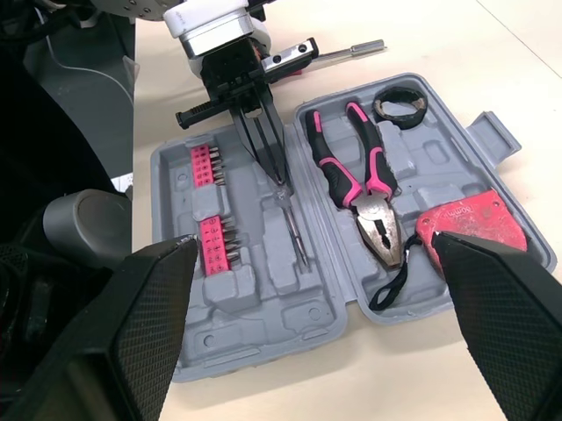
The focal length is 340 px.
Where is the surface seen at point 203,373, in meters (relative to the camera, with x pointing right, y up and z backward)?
(-0.046, -0.092, -0.199)

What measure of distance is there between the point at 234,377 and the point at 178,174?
0.165 m

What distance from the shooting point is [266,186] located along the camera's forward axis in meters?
0.270

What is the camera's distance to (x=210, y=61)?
229 mm

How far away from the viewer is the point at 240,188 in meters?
0.274

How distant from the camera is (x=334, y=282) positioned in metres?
0.217

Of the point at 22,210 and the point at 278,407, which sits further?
the point at 22,210

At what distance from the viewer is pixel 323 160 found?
26.7 centimetres

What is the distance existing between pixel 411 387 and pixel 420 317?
3.9 cm

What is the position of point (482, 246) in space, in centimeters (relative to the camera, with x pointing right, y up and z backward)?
(4.5, -0.7, -7.8)

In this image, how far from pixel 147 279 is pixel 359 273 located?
17.3cm

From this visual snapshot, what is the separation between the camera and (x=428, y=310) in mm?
200

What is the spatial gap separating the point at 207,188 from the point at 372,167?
127 mm

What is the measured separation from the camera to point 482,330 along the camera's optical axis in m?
0.077

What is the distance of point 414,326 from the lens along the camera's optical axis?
20.7 centimetres

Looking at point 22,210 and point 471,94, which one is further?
point 22,210

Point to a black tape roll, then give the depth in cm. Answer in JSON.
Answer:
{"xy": [399, 105], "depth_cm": 29.5}

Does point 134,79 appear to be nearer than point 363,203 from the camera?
No
